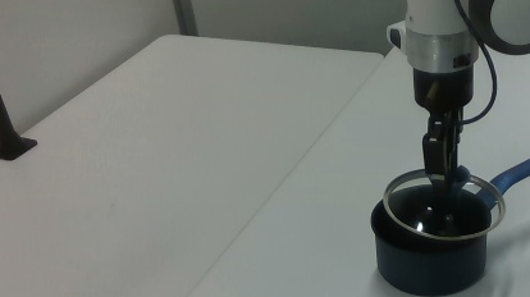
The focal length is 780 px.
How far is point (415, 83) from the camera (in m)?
0.959
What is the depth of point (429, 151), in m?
0.962
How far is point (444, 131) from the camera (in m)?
0.967
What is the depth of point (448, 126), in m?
0.978
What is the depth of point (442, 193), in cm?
103.2
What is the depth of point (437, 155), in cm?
96.2
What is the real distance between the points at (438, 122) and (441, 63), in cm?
8.3
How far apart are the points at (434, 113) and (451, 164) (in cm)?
13.2
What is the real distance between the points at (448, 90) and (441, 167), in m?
0.097
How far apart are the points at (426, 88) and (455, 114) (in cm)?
7.5
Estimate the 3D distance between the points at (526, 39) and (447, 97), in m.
0.168
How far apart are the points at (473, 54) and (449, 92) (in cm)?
5.3
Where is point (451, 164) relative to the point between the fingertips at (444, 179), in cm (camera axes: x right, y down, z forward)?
1.0, -2.2, 1.6
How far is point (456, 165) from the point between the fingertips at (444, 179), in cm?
3.1
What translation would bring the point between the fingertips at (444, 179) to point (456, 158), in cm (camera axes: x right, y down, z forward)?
1.6, -3.0, 0.8
